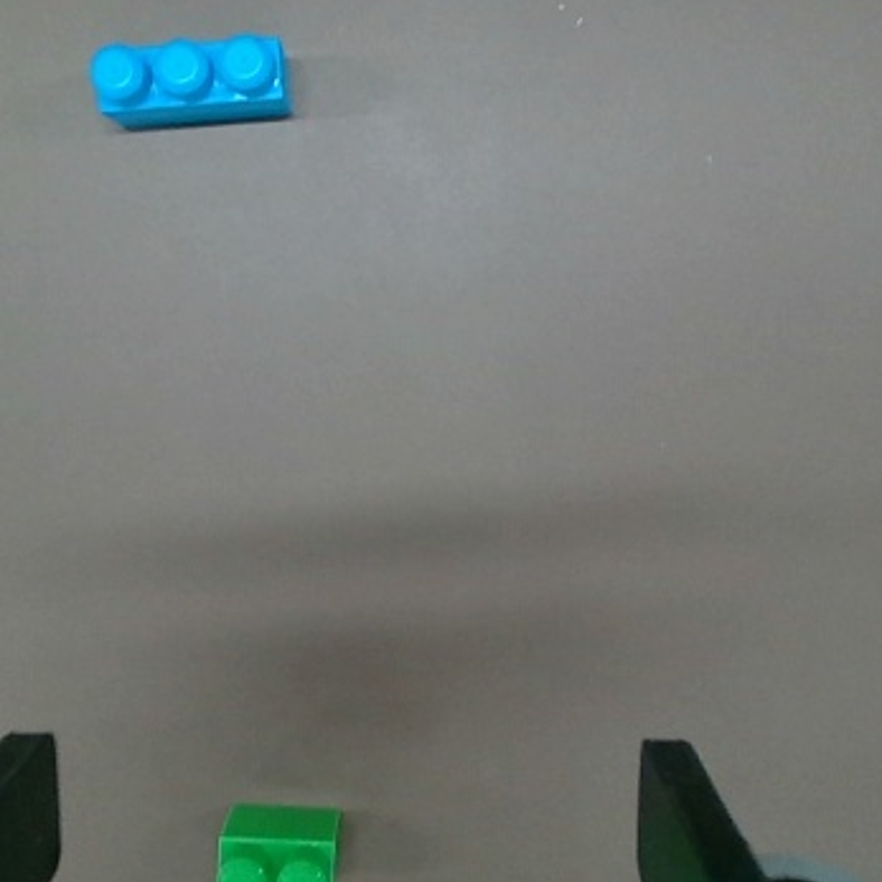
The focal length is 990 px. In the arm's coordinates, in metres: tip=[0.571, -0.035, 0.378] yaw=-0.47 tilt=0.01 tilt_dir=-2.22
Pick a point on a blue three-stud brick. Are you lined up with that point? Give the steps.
Blue three-stud brick: pixel (184, 82)
Going straight down, the gripper lands at: (398, 432)
Gap right in the picture ≈ -0.101 m
Gap up in the picture ≈ 0.182 m
Picture right, in the arm's axes = (cos(yaw), sin(yaw)) = (cos(-0.47), sin(-0.47)) = (0.892, -0.453)
Picture up, in the arm's axes = (-sin(yaw), cos(yaw)) = (0.453, 0.892)
Move = gap right × picture right + gap up × picture up = -0.101 × (0.892, -0.453) + 0.182 × (0.453, 0.892) = (-0.008, 0.208) m
Goal = tip + move = (0.571, -0.035) + (-0.008, 0.208) = (0.563, 0.173) m
Distance to move = √((-0.008)² + 0.208²) = 0.208 m
Lined up (within 0.02 m)? 0.208 ≥ 0.02, so no
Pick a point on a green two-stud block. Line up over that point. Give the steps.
Green two-stud block: pixel (280, 847)
Going straight down, the gripper lands at: (398, 432)
Gap right in the picture ≈ -0.065 m
Gap up in the picture ≈ -0.216 m
Picture right, in the arm's axes = (cos(yaw), sin(yaw)) = (cos(-0.47), sin(-0.47)) = (0.892, -0.453)
Picture up, in the arm's axes = (-sin(yaw), cos(yaw)) = (0.453, 0.892)
Move = gap right × picture right + gap up × picture up = -0.065 × (0.892, -0.453) + (-0.216) × (0.453, 0.892) = (-0.156, -0.163) m
Goal = tip + move = (0.571, -0.035) + (-0.156, -0.163) = (0.415, -0.198) m
Distance to move = √((-0.156)² + (-0.163)²) = 0.226 m
Lined up to begin with (within 0.02 m)? 0.226 ≥ 0.02, so no
